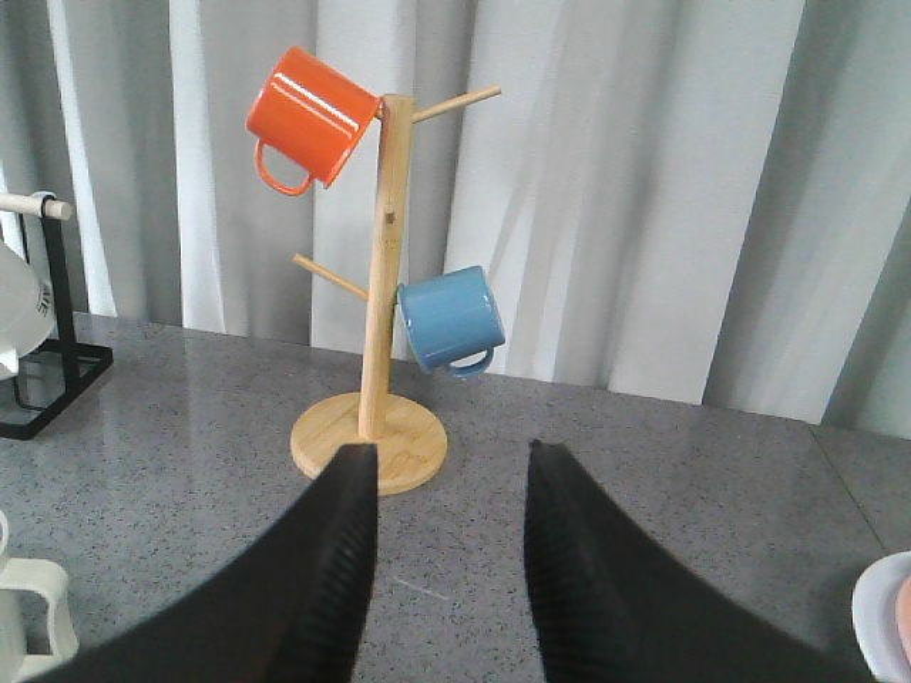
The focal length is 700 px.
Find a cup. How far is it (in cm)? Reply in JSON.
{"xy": [311, 114], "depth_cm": 46.0}
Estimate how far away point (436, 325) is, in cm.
52.5
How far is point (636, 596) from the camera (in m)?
0.07
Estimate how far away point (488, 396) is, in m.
0.70
